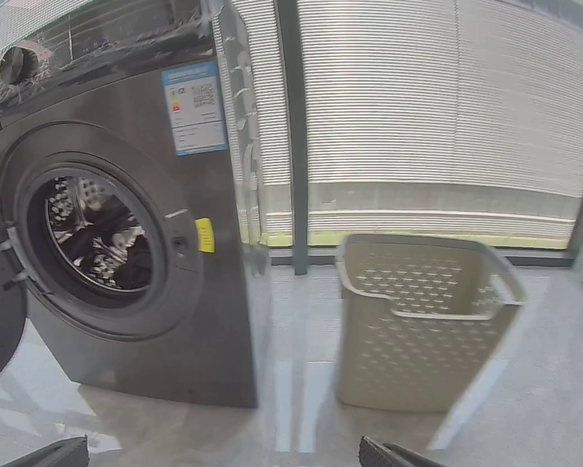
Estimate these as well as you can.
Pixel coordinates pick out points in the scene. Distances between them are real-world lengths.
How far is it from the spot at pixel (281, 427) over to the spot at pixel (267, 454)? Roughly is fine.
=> around 77 mm
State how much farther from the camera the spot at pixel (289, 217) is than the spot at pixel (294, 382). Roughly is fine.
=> around 453 mm
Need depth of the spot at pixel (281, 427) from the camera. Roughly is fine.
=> around 591 mm
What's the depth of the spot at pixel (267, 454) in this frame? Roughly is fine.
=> around 525 mm
